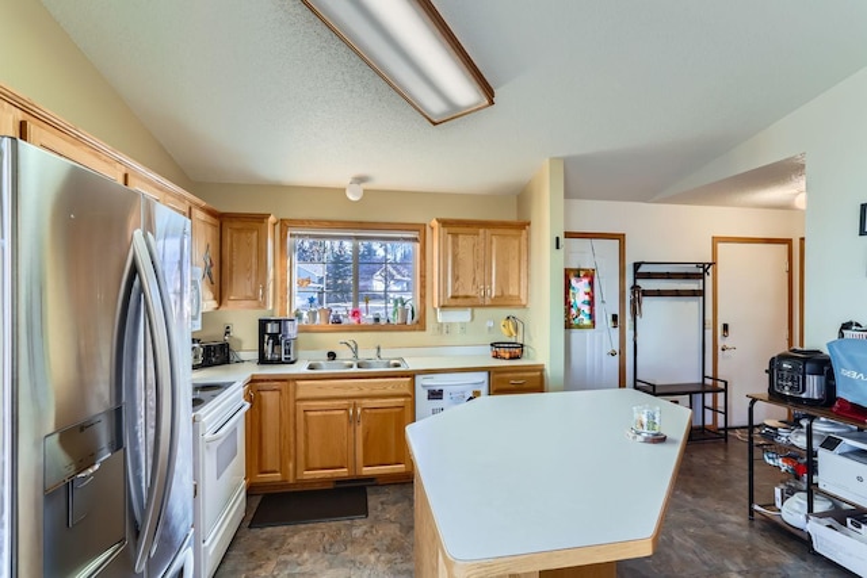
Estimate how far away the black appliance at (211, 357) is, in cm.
321.9
